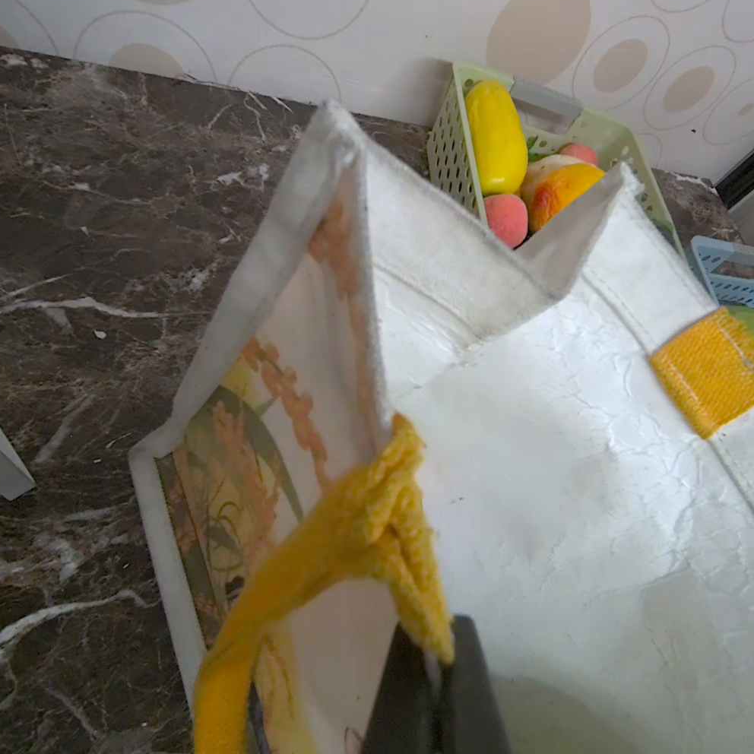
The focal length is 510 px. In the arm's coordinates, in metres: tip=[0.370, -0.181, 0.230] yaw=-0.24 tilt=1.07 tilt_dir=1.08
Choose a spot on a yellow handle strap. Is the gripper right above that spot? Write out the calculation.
Yellow handle strap: at (364, 534)
Where the gripper would land: (256, 681)
Error right in the image: about -0.019 m (as if seen from straight overhead; perspective puts the point's pixel right of the landing spot)
Error up in the image: about 0.015 m
Image right, in the arm's axes = (cos(yaw), sin(yaw)) = (cos(-0.24), sin(-0.24)) = (0.971, -0.238)
Image up, in the arm's axes = (-sin(yaw), cos(yaw)) = (0.238, 0.971)
Move = error right * image right + error up * image up = -0.019 * (0.971, -0.238) + 0.015 * (0.238, 0.971) = (-0.015, 0.019) m
New position = tip + move = (0.370, -0.181) + (-0.015, 0.019) = (0.355, -0.162) m
Length of the move = sqrt((-0.015)^2 + 0.019^2) = 0.024 m
Lined up (within 0.02 m)? 0.024 >= 0.02, so no
